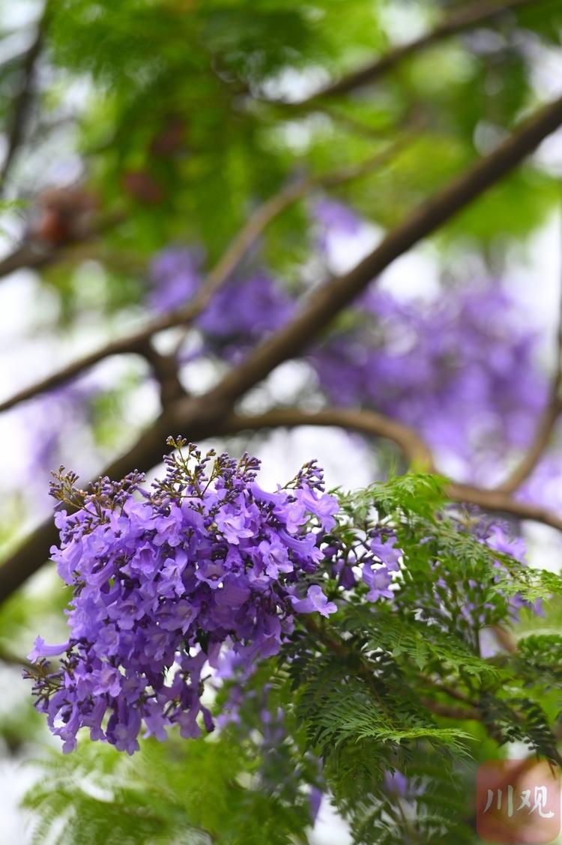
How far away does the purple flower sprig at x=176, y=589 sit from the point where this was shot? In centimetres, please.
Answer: 116.4cm.
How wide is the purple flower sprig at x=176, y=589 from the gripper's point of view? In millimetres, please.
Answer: 192mm.
